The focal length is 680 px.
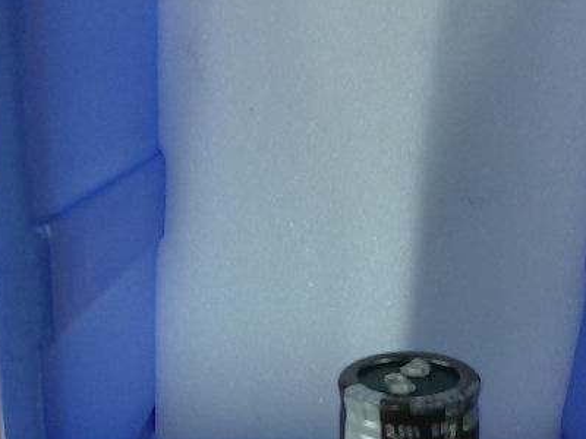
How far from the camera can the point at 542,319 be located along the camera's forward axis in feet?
0.981

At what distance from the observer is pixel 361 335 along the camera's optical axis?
305mm

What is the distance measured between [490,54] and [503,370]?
0.468 feet

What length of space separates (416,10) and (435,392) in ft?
0.611

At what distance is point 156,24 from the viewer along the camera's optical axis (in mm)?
273

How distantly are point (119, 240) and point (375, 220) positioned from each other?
0.354ft

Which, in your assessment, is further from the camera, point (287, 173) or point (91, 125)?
point (287, 173)

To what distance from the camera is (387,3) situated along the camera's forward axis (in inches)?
10.72

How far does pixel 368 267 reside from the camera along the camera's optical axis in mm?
297

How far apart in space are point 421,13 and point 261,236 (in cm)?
11.3

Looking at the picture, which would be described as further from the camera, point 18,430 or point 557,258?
point 557,258

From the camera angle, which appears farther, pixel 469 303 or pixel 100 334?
pixel 469 303

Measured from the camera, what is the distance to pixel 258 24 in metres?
0.276

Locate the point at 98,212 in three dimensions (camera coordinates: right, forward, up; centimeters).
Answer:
(-6.2, 22.5, 0.2)

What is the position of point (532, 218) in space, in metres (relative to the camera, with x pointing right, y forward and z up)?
(0.105, 0.290, 0.001)

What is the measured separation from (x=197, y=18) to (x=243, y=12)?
0.019 m

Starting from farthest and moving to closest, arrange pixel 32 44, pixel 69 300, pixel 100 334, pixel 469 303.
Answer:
pixel 469 303, pixel 100 334, pixel 69 300, pixel 32 44

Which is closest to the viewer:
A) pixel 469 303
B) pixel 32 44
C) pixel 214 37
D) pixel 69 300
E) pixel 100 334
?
pixel 32 44

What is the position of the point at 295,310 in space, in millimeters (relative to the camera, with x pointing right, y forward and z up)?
(1, 303, -41)

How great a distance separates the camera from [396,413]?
0.125m

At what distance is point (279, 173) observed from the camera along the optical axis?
29.0cm

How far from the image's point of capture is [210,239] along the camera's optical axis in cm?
29.8
